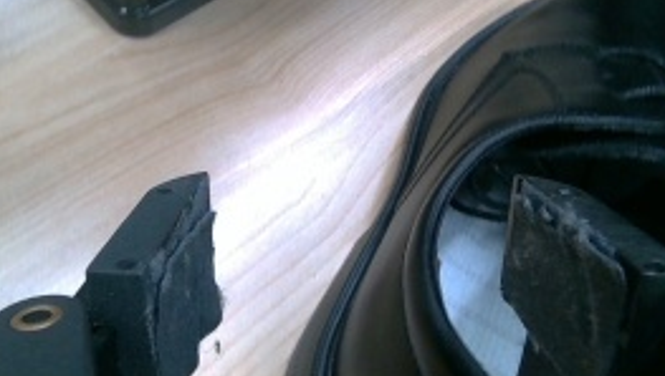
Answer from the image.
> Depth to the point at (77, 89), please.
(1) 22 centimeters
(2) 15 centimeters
1
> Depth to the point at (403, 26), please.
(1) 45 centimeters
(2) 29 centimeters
2
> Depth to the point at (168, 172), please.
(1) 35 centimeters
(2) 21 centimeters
2
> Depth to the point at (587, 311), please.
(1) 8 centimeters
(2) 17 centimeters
1
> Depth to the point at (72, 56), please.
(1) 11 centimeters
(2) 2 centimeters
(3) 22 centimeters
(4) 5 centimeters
3
